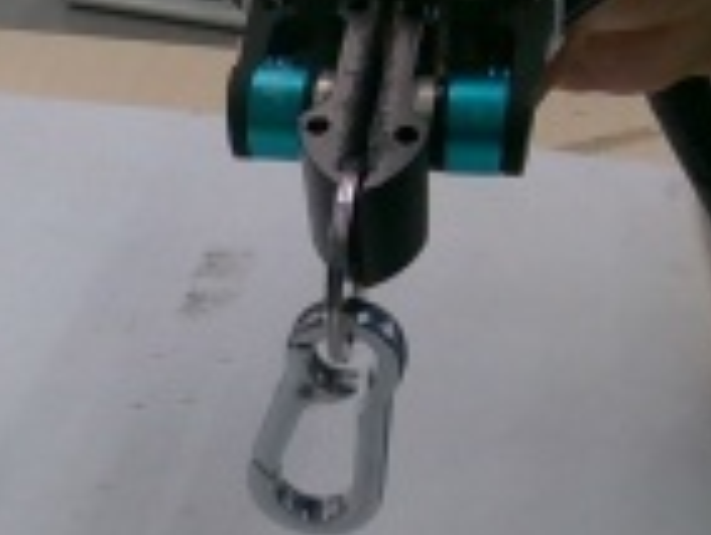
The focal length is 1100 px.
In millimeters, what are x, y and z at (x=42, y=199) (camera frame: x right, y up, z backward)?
(-149, 33, -511)

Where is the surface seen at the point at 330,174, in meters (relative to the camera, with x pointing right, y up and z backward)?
(-0.005, 0.014, -0.173)

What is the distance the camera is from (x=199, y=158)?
0.551m

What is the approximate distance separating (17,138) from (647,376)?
1.066ft

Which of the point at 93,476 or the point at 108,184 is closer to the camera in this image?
the point at 93,476

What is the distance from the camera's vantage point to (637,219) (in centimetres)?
54.4

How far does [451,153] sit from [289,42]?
40 mm

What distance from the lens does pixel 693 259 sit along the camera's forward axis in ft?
1.707

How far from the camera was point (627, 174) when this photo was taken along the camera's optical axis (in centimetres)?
57.8

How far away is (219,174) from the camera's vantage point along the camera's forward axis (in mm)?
541

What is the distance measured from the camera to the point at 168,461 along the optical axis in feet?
1.264

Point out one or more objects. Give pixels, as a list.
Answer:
- silver carabiner (325, 451)

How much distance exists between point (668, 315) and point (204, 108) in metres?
0.275

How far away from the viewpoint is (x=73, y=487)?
370 mm

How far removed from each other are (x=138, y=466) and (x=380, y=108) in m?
0.233

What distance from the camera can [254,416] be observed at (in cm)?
40.7
